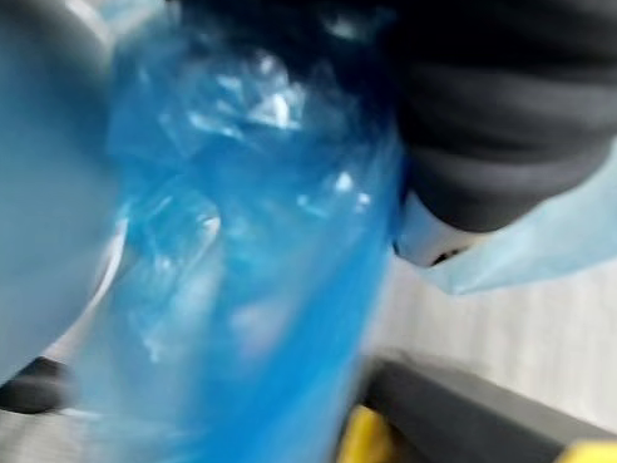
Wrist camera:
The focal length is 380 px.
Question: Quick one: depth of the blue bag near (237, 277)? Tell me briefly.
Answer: The z-distance from the camera to the blue bag near (237, 277) is 8 centimeters.

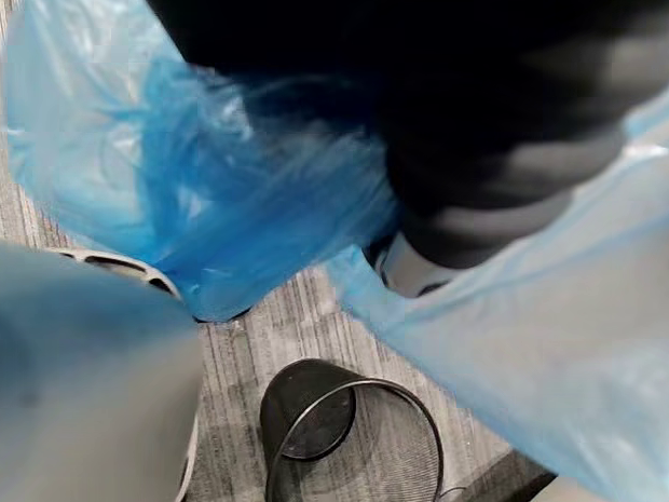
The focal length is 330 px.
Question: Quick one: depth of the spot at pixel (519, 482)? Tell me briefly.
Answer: The z-distance from the camera to the spot at pixel (519, 482) is 73 centimeters.

